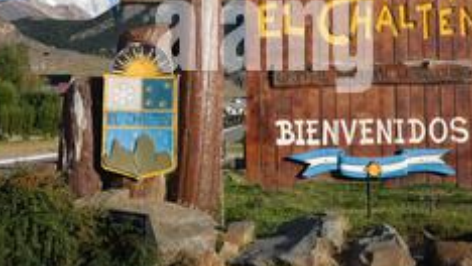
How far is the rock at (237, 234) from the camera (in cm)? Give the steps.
Edges: (224, 234), (255, 234)
Actual size ~ 30.3 cm
Size in the image = 255 - 224 = 31 px
Focal length ~ 640 px
Distance from the camera = focal length * actual size / size in the image = 640 * 30.3 / 31 = 625.5 cm
